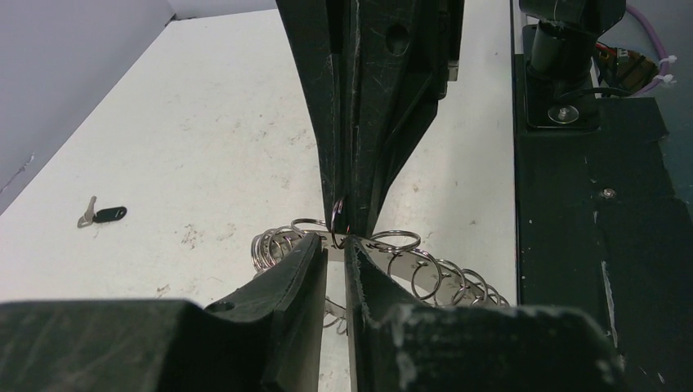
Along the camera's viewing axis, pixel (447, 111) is 43.8 centimetres out.
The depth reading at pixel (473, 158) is 38.9 centimetres.
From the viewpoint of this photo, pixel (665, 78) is 38.2 centimetres away.
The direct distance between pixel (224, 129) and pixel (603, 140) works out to 47.3 centimetres.
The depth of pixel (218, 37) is 69.0 centimetres.
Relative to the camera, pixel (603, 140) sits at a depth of 36.3 centimetres.
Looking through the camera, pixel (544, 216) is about 33.2 centimetres away.
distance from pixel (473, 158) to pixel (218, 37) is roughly 56.3 centimetres
